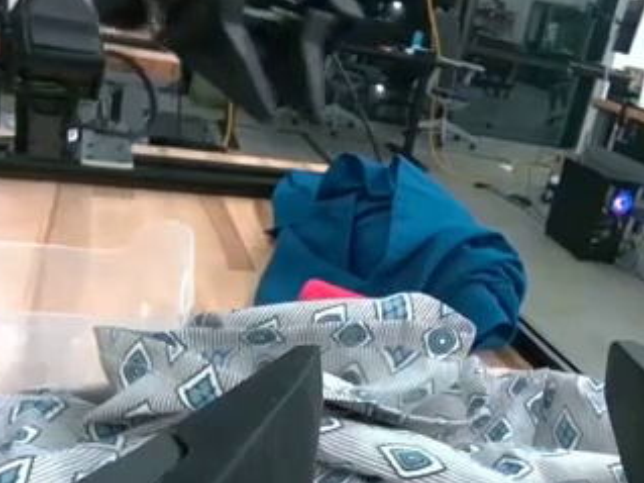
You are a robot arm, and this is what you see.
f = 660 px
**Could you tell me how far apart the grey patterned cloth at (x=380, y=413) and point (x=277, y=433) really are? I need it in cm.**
24.8 cm

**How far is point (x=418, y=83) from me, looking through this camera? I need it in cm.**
335.0 cm

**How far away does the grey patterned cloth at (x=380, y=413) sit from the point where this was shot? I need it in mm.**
315 mm

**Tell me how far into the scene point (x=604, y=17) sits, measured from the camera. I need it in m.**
4.084 m

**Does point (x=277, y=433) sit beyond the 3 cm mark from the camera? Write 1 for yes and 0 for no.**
1

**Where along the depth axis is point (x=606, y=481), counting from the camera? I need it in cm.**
29.7 cm

